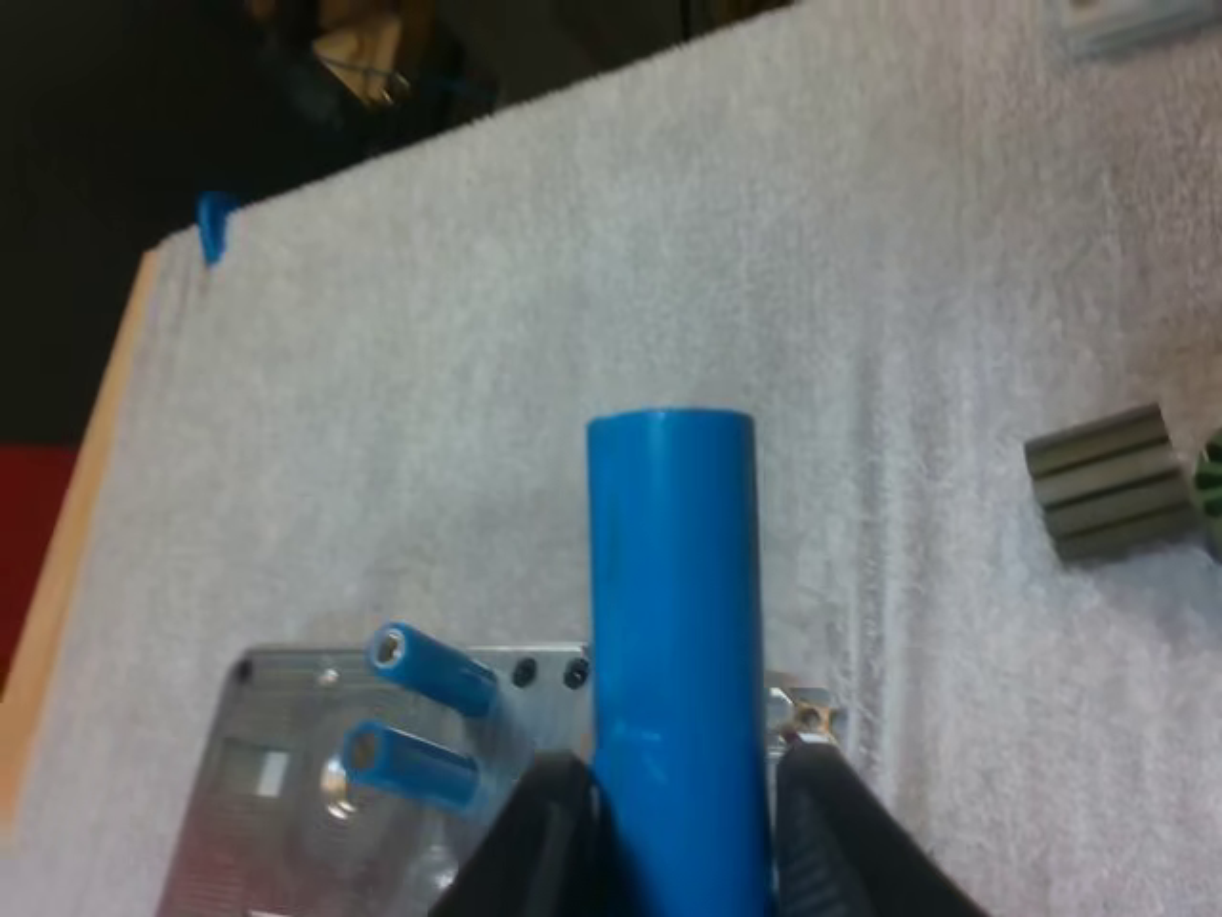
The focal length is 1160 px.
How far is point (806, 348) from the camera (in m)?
0.47
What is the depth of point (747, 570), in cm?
10.5
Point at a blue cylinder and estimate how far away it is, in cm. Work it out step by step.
Position in the image: (673, 472)
Opposite edges: (594, 667), (760, 661)
Size in the image = sqrt((760 - 594)^2 + (667 - 661)^2) = 166 px
Physical size: about 1.5 cm
Distance from the camera = focal length * physical size / size in the image = 1160 * 1.5 / 166 = 10.5 cm
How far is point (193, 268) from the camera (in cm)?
74.0
